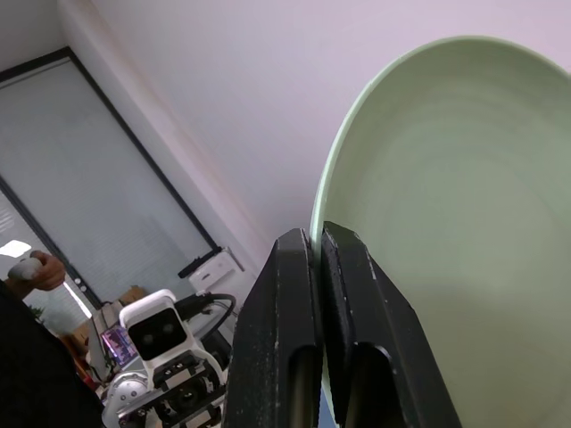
(1) Which has the larger distance to the camera, pixel (564, 405) or pixel (351, 112)?
Solution: Pixel (564, 405).
(2) What depth does the camera see pixel (360, 165) at? Answer in mm.
Solution: 117 mm.
(3) Let me know how far beyond pixel (384, 299) pixel (261, 24) sits along the viewing direction. Answer in mm.
Solution: 825 mm.
(4) camera to pixel (527, 157) distance pls
Answer in mm.
Solution: 150 mm.
(5) what is distance of pixel (507, 204) to the camera
Answer in mm.
Solution: 145 mm.
(6) Quick check: how far is pixel (507, 204) from pixel (384, 299)? Answer in mm.
Solution: 110 mm.
(7) Tell me the distance between pixel (261, 24) and pixel (351, 112). Answer in mm.
Solution: 917 mm.
